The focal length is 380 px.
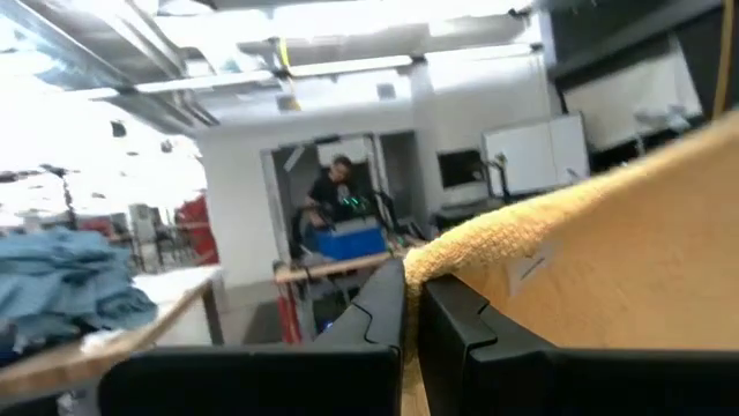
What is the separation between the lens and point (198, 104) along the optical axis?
4301 mm

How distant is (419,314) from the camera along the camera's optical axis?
3.54 inches

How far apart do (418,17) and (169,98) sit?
276.0cm

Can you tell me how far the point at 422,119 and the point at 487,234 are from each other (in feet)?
14.835

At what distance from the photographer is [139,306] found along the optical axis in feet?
3.545

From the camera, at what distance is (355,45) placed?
411.0 centimetres

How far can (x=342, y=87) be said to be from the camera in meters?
4.386

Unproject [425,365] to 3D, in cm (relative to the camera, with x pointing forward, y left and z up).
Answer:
(9.2, -1.3, -3.8)

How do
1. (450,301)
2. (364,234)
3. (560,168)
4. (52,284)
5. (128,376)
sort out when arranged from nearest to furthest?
1. (128,376)
2. (450,301)
3. (52,284)
4. (364,234)
5. (560,168)

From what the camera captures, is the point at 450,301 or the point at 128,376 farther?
the point at 450,301

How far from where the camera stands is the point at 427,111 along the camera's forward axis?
4428 mm

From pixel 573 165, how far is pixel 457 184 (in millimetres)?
1321

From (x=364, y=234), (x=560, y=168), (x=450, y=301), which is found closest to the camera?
(x=450, y=301)

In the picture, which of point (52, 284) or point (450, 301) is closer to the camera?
point (450, 301)

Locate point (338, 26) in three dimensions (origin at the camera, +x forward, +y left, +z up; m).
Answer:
(3.380, 0.307, 1.689)

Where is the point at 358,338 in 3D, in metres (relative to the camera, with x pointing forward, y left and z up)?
(0.062, 0.002, -0.021)

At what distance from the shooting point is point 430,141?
443.1 centimetres

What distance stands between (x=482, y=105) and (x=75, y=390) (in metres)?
4.380

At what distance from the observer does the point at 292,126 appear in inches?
174.01

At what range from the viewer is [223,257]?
4.415 m

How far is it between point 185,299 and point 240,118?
11.799ft

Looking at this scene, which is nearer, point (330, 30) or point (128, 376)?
point (128, 376)

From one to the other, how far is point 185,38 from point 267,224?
6.936 feet
